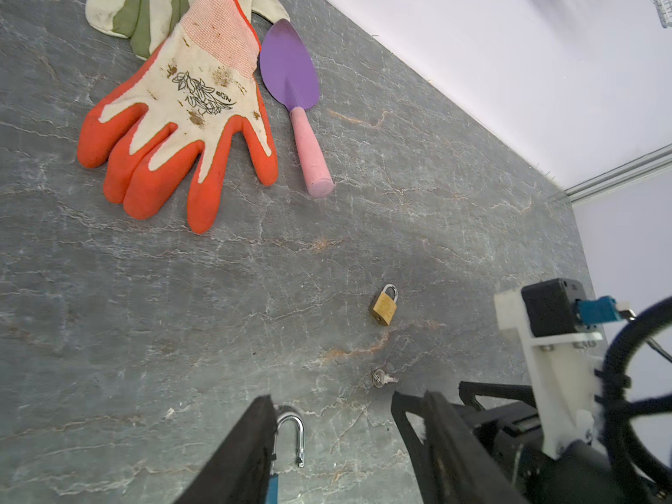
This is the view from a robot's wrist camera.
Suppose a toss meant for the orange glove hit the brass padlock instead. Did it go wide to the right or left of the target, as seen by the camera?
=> right
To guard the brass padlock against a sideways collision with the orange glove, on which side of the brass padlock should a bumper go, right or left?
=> left
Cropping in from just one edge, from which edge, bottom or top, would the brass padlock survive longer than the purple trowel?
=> top
